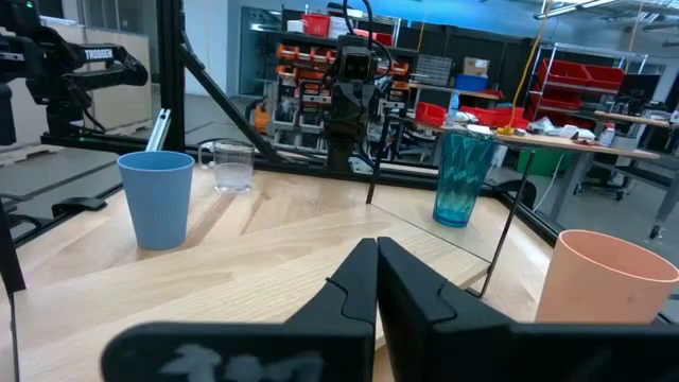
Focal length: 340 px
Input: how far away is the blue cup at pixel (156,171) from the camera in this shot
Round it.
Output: 37 cm
